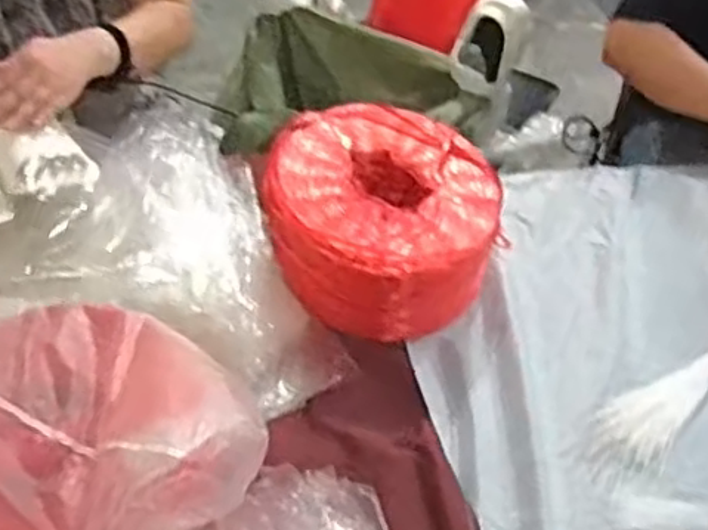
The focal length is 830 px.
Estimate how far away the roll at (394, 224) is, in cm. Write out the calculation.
Endpoints: (258, 198), (502, 198)
Physical size ≈ 29.7 cm
Apparent size = 502 − 258 = 244 px
Distance = focal length × physical size ÷ apparent size = 830 × 29.7 ÷ 244 = 101.0 cm
